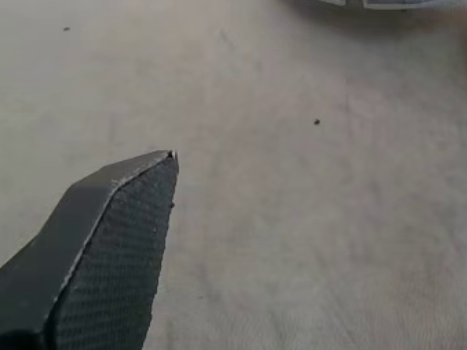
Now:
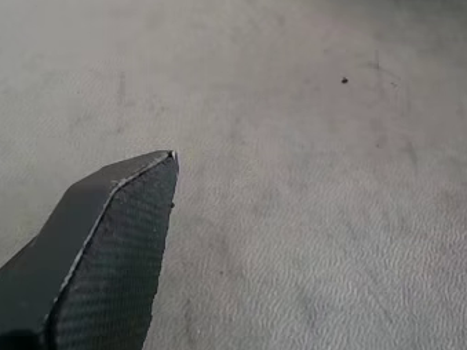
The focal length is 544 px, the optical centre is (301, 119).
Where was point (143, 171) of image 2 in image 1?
on the gripper
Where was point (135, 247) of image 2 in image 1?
on the gripper
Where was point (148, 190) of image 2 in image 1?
on the gripper
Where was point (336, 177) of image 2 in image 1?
[308, 210]
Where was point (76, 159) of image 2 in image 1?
hidden
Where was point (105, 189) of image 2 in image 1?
on the gripper
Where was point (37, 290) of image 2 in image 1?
on the gripper
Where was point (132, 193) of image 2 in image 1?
on the gripper
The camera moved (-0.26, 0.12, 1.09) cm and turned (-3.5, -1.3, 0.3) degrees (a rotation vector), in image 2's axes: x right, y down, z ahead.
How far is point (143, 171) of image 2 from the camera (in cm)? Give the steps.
Same point in image 1: it moves with the camera, so can't triangulate
Depth ≈ 8.4 cm
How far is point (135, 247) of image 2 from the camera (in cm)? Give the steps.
Same point in image 1: it moves with the camera, so can't triangulate
Depth ≈ 7.7 cm
